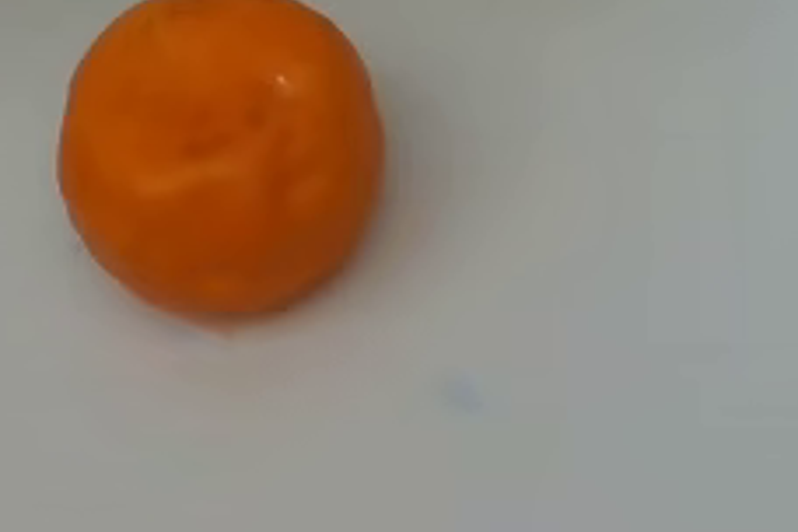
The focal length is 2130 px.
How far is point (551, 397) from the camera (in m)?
0.45
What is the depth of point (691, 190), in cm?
48.3
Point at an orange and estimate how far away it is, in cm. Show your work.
Position in the image: (218, 148)
Edge pixels: (61, 152), (383, 152)
Apparent span = 383 - 61 = 322 px
Real span ≈ 6.9 cm
Distance = focal length × real span / apparent span = 2130 × 6.9 / 322 = 45.6 cm
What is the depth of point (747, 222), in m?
0.47
